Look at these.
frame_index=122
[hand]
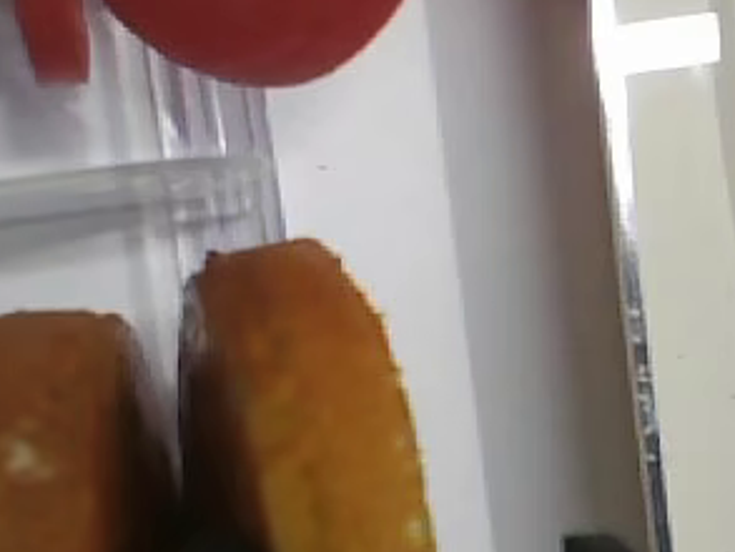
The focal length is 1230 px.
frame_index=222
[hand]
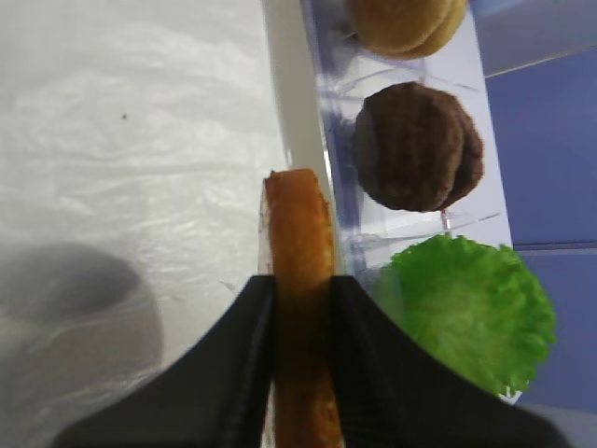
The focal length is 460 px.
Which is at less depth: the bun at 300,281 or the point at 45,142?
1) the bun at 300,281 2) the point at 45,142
1) the bun at 300,281
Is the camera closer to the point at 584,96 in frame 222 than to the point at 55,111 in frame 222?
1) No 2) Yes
1) No
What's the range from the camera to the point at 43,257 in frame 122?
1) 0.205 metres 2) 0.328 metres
1) 0.205 metres
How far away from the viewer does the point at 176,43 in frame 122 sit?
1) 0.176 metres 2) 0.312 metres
1) 0.176 metres
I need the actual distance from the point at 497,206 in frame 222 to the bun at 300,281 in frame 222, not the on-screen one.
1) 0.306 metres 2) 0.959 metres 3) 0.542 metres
3) 0.542 metres
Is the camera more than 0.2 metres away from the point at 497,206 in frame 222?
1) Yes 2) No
1) Yes
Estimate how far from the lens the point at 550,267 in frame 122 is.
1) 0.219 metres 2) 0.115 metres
1) 0.219 metres
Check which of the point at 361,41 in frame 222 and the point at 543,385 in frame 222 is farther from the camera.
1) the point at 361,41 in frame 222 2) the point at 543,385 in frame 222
2) the point at 543,385 in frame 222
